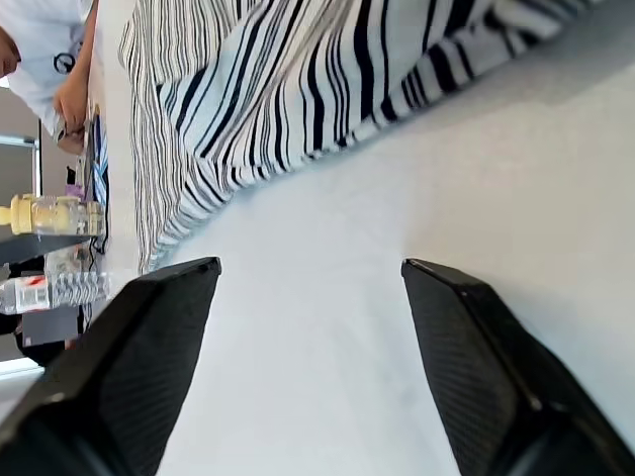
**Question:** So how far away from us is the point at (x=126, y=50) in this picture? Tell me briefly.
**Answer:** Approximately 44.1 cm.

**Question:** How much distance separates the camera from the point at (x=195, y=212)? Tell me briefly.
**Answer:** 25.2 cm from the camera.

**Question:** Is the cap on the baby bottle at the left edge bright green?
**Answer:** No, it's yellow.

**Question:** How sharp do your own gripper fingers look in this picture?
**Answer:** They look somewhat blurry, especially toward the bottom edge of the picture.

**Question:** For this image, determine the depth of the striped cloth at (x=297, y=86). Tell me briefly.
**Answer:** It's 13.4 cm away.

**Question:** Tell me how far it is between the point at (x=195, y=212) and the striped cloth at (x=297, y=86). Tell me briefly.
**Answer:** Somewhere around 15.5 cm.

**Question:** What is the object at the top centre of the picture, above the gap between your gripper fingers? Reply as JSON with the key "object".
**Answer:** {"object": "striped fabric"}

